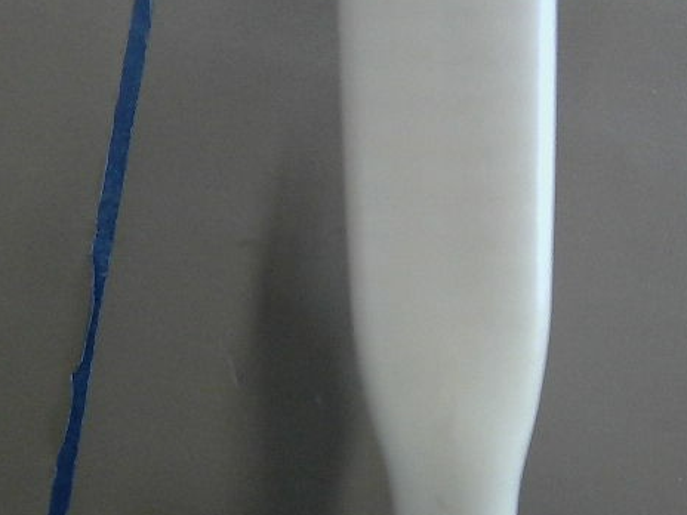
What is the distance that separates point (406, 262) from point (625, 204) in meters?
0.22

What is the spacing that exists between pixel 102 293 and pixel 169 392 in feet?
0.20

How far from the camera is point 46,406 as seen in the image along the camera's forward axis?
0.37m

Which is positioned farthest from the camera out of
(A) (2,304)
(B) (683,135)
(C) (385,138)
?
(A) (2,304)

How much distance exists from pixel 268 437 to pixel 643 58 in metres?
0.27

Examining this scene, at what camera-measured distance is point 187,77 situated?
341mm

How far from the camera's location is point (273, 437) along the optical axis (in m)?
0.37

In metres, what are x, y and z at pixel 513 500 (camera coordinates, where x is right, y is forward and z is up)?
(0.044, 0.174, -0.063)

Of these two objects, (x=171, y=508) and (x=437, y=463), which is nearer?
(x=437, y=463)

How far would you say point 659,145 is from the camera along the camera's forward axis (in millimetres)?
335

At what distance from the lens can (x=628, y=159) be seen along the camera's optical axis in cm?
33.7

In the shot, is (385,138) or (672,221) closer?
(385,138)

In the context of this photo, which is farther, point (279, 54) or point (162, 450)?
point (162, 450)

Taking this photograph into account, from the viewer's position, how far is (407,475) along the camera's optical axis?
0.17 m

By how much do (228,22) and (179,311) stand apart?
14.6cm

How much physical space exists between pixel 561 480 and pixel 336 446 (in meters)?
0.12

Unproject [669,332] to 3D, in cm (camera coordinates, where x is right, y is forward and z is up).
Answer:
(17.2, 34.9, -3.9)

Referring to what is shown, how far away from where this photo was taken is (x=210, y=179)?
1.144 feet

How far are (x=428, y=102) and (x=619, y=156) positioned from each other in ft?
0.71

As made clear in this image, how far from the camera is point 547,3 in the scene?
168 millimetres

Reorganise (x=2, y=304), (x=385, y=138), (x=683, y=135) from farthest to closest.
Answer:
(x=2, y=304), (x=683, y=135), (x=385, y=138)

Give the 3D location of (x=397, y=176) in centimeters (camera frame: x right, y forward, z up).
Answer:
(1.3, 16.1, 1.9)

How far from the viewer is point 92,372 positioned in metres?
0.37
